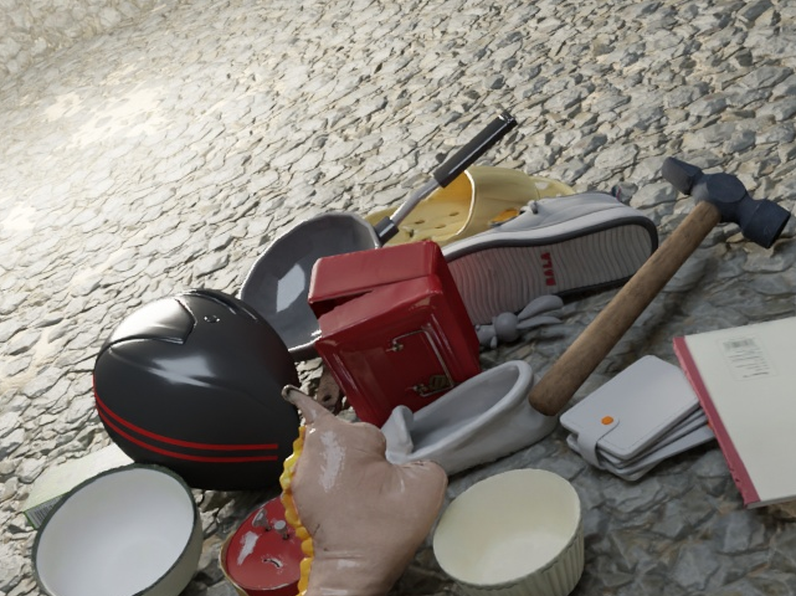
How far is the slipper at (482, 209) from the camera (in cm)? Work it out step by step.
Edge pixels: (389, 243), (547, 177)
Physical size across the line of sight ≈ 18.7 cm
Size in pixels = √((547 - 389)² + (243 - 177)²) = 171 px
Focal length ≈ 1140 px
Distance from the camera = focal length · physical size / size in pixels = 1140 · 18.7 / 171 = 124.7 cm
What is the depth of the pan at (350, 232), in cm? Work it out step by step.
Edge pixels: (509, 112), (294, 356)
Physical size across the line of sight ≈ 33.7 cm
Size in pixels = √((509 - 294)² + (356 - 112)²) = 325 px
Distance from the camera = focal length · physical size / size in pixels = 1140 · 33.7 / 325 = 118.2 cm
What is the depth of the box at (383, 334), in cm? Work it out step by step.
Edge pixels: (352, 252), (419, 410)
Physical size across the line of sight ≈ 15.8 cm
Size in pixels = √((419 - 352)² + (410 - 252)²) = 172 px
Distance from the camera = focal length · physical size / size in pixels = 1140 · 15.8 / 172 = 104.7 cm
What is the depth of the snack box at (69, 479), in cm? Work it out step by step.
Edge pixels: (23, 512), (117, 446)
Physical size across the line of sight ≈ 11.9 cm
Size in pixels = √((117 - 23)² + (512 - 446)²) = 115 px
Distance from the camera = focal length · physical size / size in pixels = 1140 · 11.9 / 115 = 118.0 cm
